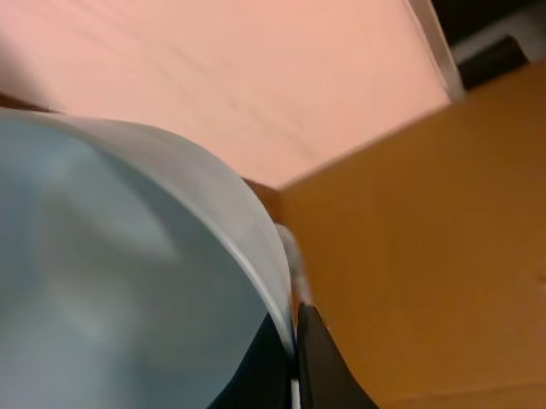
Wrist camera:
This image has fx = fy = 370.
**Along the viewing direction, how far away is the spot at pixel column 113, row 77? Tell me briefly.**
The spot at pixel column 113, row 77 sits about 37.8 cm away.

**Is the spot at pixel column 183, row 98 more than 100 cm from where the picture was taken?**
No.

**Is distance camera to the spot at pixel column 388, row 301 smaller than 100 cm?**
Yes.

